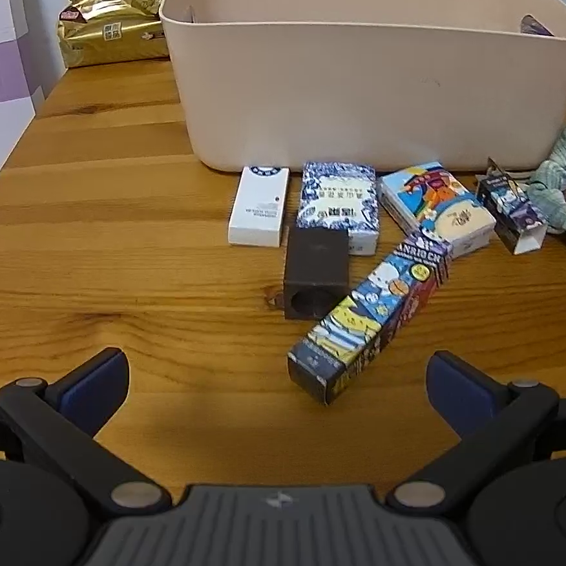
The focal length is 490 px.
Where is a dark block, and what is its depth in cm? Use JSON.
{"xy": [316, 282], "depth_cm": 23.4}
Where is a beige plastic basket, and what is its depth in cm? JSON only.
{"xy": [391, 60], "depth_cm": 25.4}
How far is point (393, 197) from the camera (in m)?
0.29
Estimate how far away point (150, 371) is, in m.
0.24
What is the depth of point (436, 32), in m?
0.24
